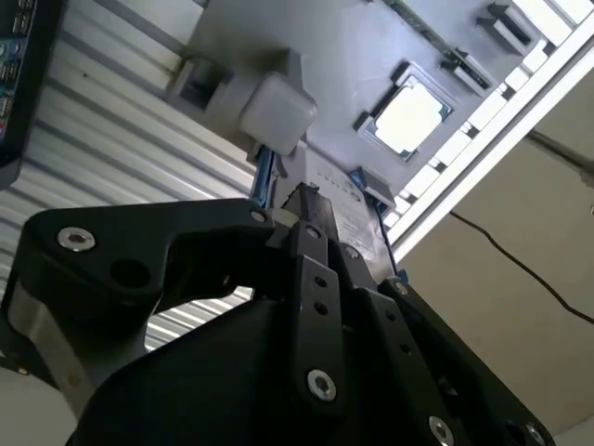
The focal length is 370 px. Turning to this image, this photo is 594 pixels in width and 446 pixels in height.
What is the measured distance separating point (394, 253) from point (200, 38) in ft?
0.88

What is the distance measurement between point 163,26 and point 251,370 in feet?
0.92

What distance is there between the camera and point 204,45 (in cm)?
27.7

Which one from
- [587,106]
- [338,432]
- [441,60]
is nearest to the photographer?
[338,432]

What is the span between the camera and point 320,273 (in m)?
0.10

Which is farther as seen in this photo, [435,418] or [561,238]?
[561,238]

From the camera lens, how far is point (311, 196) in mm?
154

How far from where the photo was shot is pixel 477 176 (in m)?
0.34

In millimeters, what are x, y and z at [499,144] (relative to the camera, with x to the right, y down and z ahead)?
(180, -68, 322)

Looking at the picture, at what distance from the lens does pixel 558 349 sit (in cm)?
177.6

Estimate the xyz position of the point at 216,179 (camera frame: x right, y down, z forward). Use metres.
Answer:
(-0.072, -0.038, 0.338)

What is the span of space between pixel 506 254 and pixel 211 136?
145.4 cm

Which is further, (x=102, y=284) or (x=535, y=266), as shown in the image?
(x=535, y=266)

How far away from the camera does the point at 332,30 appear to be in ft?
0.88

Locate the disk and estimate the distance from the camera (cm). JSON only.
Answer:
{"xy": [342, 212], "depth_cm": 25.4}

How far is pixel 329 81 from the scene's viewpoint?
28.7 cm

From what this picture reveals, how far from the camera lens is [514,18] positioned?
9.99 inches

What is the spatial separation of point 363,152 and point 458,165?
0.300ft
